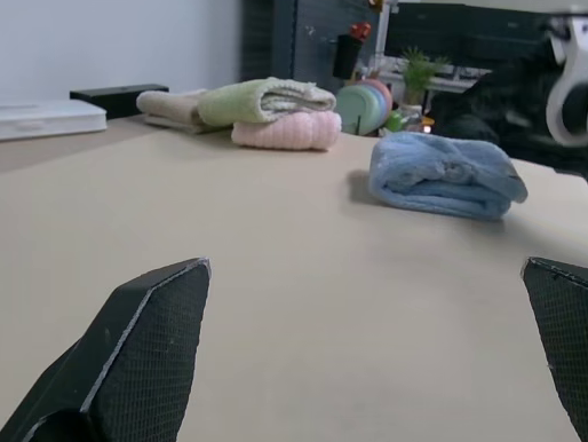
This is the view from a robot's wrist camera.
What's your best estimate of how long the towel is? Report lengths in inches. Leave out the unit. 5.9
